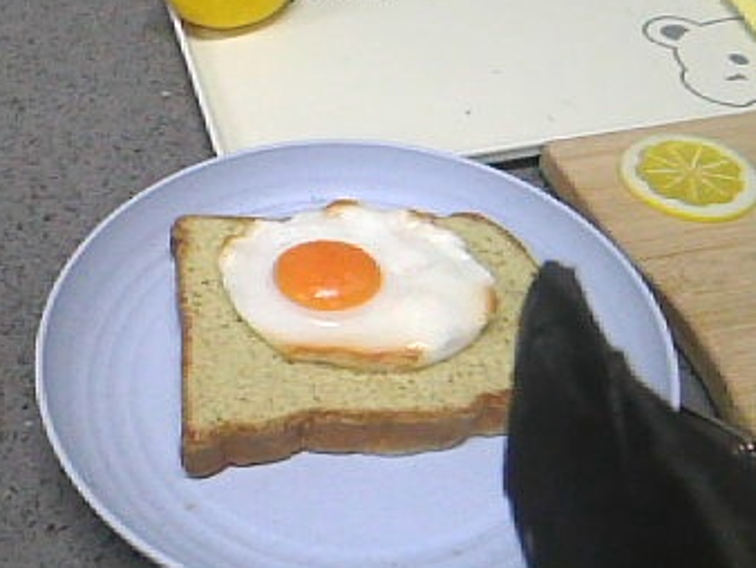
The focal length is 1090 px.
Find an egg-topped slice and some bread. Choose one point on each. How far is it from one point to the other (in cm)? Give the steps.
Egg-topped slice: pixel (350, 282), depth: about 40.2 cm
Bread: pixel (260, 405), depth: about 37.1 cm
Gap across the image: about 5.0 cm
Depth gap = 40.2 - 37.1 = 3.1 cm
Total distance = sqrt(gap across the image^2 + depth gap^2) = sqrt(5.0^2 + 3.1^2) = 5.9 cm
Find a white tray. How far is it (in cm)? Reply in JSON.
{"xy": [524, 23], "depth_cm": 62.2}
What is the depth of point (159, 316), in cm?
42.7
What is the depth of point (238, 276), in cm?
41.3
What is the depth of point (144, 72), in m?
0.590
